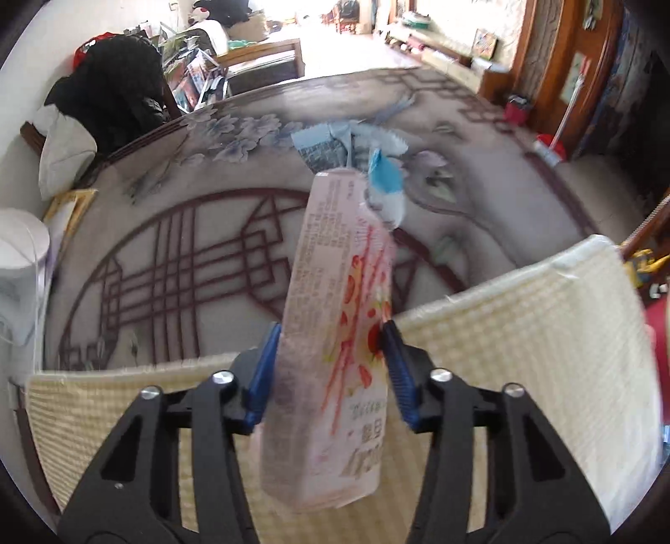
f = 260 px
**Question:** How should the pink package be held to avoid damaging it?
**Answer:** Gently by its sides, without squeezing hard.

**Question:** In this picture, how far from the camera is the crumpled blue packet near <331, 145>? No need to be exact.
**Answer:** 13 cm

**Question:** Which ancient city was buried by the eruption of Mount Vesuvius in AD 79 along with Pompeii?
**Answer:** Herculaneum was buried by the same eruption.

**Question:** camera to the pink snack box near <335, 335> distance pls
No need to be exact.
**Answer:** 10 cm

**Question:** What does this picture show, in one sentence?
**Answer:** It shows a gripper holding a pink printed package above a decorated table partly covered by a checked cloth.

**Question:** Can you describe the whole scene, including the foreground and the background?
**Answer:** A black two-fingered gripper with blue pads holds a pale pink printed package over a table decorated with flowers and lattice patterns. A yellow and white checked cloth covers the near part of the table, and a crumpled blue and white wrapper lies beyond the package. Behind it is a cluttered, sunlit room with dark clothing piled on the left and a red dustpan on the right.

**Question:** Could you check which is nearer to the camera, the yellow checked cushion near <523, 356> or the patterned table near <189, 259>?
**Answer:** the yellow checked cushion

